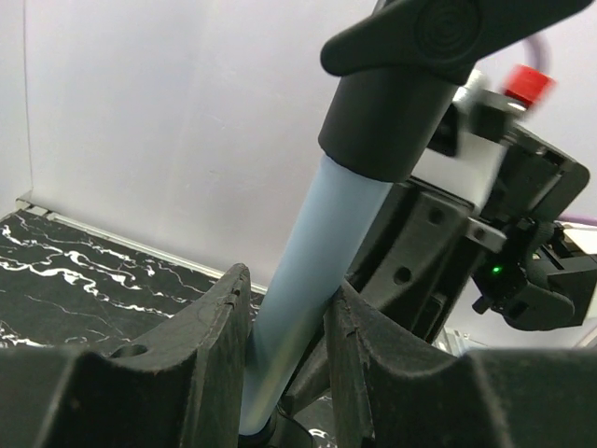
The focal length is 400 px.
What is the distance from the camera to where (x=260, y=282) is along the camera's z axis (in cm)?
71.4

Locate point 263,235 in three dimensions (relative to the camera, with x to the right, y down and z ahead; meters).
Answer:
(-0.058, 0.020, 0.669)

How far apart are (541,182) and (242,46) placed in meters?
0.41

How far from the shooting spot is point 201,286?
62.7 centimetres

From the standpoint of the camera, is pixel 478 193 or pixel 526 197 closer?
pixel 478 193

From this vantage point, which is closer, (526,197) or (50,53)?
(526,197)

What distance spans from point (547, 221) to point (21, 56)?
0.67m

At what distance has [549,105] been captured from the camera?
1.723ft

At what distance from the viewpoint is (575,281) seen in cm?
27.4

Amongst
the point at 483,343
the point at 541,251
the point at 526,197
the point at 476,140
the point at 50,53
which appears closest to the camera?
the point at 476,140

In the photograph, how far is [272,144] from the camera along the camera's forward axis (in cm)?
58.9

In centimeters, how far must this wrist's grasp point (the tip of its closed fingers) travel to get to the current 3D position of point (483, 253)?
10.9

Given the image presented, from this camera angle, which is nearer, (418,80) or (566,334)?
(418,80)

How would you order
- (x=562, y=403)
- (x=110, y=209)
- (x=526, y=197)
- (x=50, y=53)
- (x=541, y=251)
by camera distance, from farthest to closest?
1. (x=110, y=209)
2. (x=50, y=53)
3. (x=541, y=251)
4. (x=526, y=197)
5. (x=562, y=403)

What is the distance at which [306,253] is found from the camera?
0.11m

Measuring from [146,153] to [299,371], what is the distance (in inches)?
20.68

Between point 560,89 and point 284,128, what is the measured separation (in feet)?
1.18

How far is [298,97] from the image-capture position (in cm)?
55.4

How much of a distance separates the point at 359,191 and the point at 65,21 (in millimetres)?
604

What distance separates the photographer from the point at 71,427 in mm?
36

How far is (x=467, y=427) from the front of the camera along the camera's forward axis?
0.133 ft

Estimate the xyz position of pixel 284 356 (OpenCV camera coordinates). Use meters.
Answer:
(-0.005, 0.042, 0.129)

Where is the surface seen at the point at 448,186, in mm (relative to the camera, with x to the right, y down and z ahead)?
(73, -18, 198)

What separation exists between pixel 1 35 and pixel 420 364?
2.159 feet

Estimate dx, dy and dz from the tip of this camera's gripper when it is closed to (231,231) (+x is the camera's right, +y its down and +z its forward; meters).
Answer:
(-0.106, -0.007, 0.521)

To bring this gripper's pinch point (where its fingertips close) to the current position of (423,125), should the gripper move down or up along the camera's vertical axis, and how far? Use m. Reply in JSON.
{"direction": "up", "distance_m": 0.041}

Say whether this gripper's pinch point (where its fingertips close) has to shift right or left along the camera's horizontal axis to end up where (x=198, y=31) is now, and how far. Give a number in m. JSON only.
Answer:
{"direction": "left", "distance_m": 0.126}
